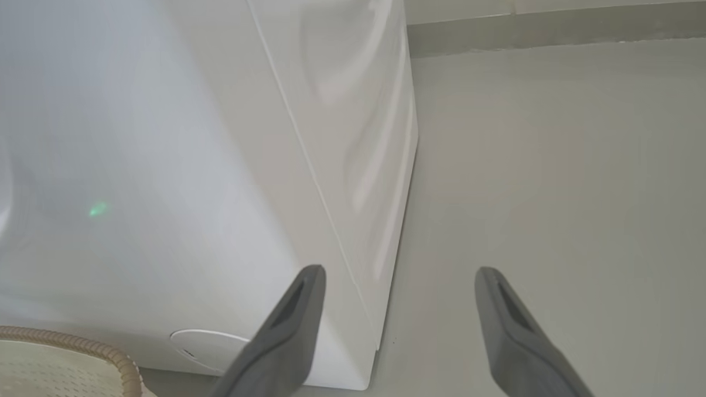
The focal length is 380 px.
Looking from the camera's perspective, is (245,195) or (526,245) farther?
(526,245)

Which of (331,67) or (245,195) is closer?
(245,195)

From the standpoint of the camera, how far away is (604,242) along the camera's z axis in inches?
15.16

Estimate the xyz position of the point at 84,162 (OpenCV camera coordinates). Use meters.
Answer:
(-0.115, -0.015, 0.169)

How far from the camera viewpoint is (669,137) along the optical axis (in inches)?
18.79

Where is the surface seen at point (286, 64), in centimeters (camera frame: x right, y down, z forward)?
(-3.3, -6.6, 19.1)

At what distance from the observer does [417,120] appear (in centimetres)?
63.6

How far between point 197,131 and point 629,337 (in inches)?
14.78

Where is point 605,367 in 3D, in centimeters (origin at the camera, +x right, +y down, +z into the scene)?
(21.6, 14.5, 29.5)

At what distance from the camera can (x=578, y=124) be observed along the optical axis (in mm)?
543

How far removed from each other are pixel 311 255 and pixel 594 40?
75.5 cm

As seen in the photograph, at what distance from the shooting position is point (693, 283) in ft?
1.07

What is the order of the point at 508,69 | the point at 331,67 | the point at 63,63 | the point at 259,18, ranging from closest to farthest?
the point at 63,63 < the point at 259,18 < the point at 331,67 < the point at 508,69

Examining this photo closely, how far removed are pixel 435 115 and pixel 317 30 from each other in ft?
1.45

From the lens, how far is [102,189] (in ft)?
0.59

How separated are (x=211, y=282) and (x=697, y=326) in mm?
402

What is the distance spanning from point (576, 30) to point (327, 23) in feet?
2.16

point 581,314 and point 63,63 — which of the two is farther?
point 581,314

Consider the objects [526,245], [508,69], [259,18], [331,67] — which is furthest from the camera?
[508,69]

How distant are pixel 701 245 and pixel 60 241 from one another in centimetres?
55.0

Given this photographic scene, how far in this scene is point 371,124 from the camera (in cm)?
33.6

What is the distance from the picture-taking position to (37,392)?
36.7 cm

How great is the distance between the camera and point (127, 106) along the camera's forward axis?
5.55 inches
